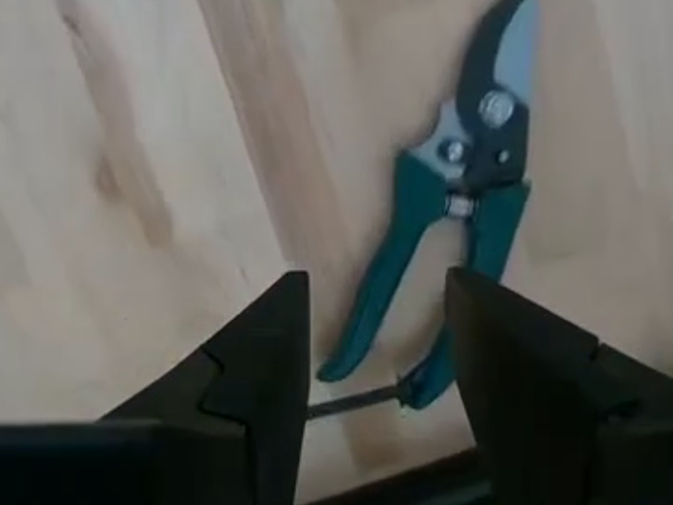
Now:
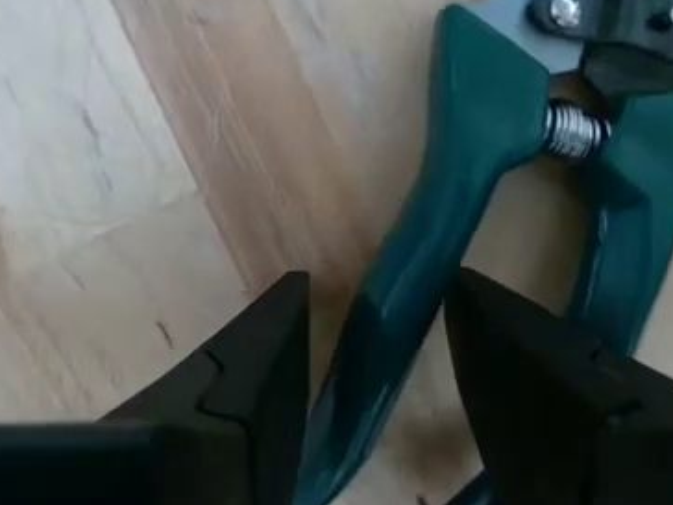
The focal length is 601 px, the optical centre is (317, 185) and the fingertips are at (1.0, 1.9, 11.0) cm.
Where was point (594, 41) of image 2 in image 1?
[470, 165]
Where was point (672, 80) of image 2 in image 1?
[505, 182]
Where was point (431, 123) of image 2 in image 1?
[392, 202]
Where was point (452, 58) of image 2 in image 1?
[401, 174]
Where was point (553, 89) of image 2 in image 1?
[450, 185]
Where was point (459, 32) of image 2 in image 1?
[404, 163]
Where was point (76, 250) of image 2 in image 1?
[205, 229]
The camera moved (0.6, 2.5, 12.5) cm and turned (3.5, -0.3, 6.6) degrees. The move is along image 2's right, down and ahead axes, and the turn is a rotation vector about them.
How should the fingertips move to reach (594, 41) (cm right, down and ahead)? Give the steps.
Match in image 1: (470, 165)
Lens distortion: small
Corrected for the turn = (470, 165) rotated by (-3.5, 0.3, -6.6) degrees = (472, 184)
Disparity in y = 184 - 41 = 143 px
Pixels from centre = 184 - 185 = -1 px
Depth = (focal length * move down - pixels from centre * move ahead) / disparity = (601 * 2.5 - (-1) * 12.5) / 143 = (1502.5 - (-12.5)) / 143 = 1515 / 143 = 10.6 cm
Right of the camera = (x - centre x) * depth / focal length = (594 - 317) * 10.6 / 601 = 4.9 cm
Down from the camera = (y - centre y) * depth / focal length = (41 - 185) * 10.6 / 601 = -2.5 cm
Offset = (right, down, depth) - fingertips = (4.9, -2.5, 10.6) - (1.0, 1.9, 11.0) = (3.9, -4.4, -0.4) cm
Between the fingers? no
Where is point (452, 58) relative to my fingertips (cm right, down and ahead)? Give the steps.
Match in image 1: (401, 174)
Lens distortion: small
Corrected for the turn = (401, 174) rotated by (-3.5, 0.3, -6.6) degrees = (405, 201)
Disparity in y = 201 - 58 = 143 px
Pixels from centre = 201 - 185 = 16 px
Depth = (focal length * move down - pixels from centre * move ahead) / disparity = (601 * 2.5 - 16 * 12.5) / 143 = (1502.5 - 200) / 143 = 1302.5 / 143 = 9.1 cm
Right of the camera = (x - centre x) * depth / focal length = (452 - 317) * 9.1 / 601 = 2.0 cm
Down from the camera = (y - centre y) * depth / focal length = (58 - 185) * 9.1 / 601 = -1.9 cm
Offset = (right, down, depth) - fingertips = (2.0, -1.9, 9.1) - (1.0, 1.9, 11.0) = (1.0, -3.8, -1.9) cm
Between the fingers? no
